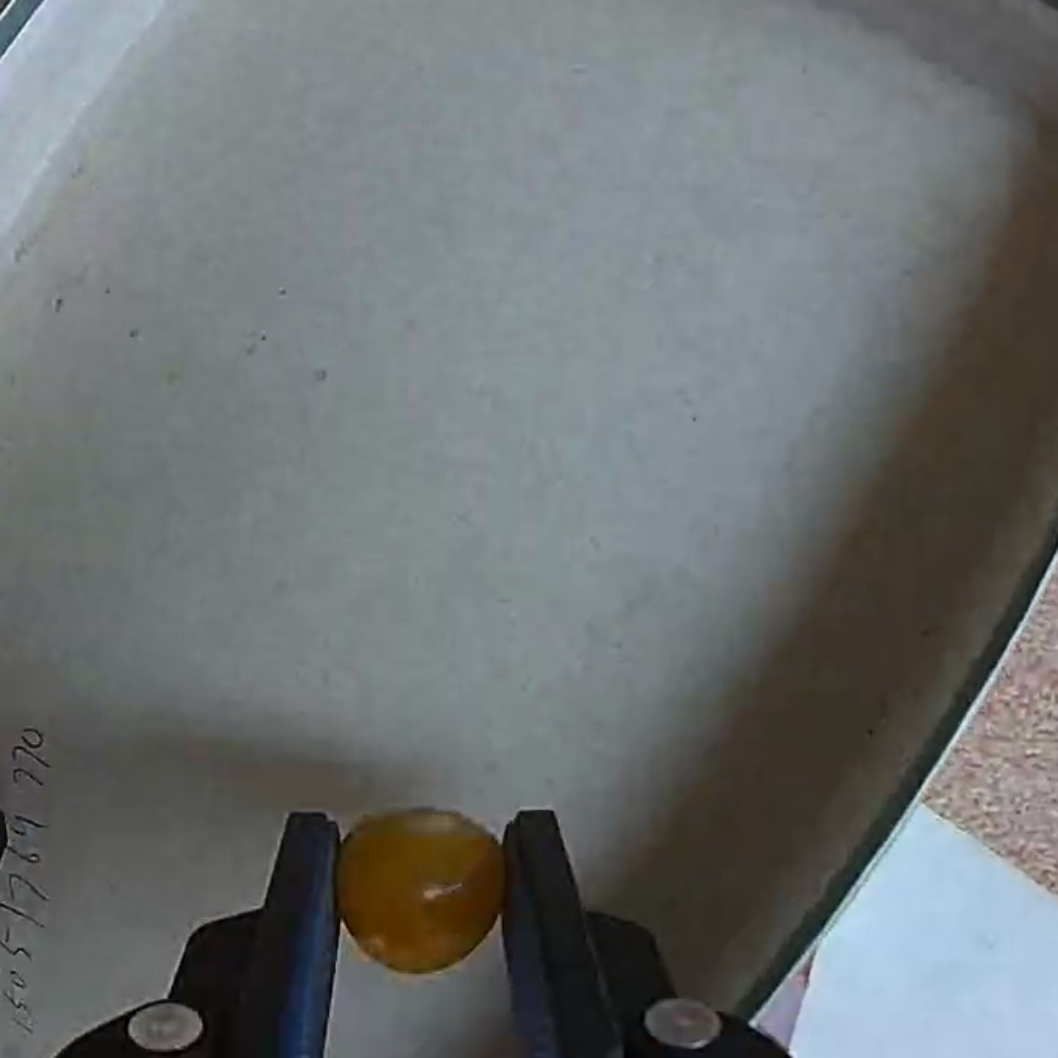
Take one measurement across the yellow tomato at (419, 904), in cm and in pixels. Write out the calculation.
Actual span ≈ 2.1 cm
Edge pixels: (419, 809), (419, 976)
Span in pixels = 976 − 809 = 167 px
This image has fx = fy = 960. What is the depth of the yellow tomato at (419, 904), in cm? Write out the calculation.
Distance from the camera = focal length × actual span ÷ span in pixels = 960 × 2.1 ÷ 167 = 12.1 cm
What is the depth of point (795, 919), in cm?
13.1
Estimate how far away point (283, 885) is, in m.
0.101
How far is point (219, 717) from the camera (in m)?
0.166
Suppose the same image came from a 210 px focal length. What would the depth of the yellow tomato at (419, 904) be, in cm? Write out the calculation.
Distance from the camera = focal length × actual span ÷ span in pixels = 210 × 2.1 ÷ 167 = 2.6 cm
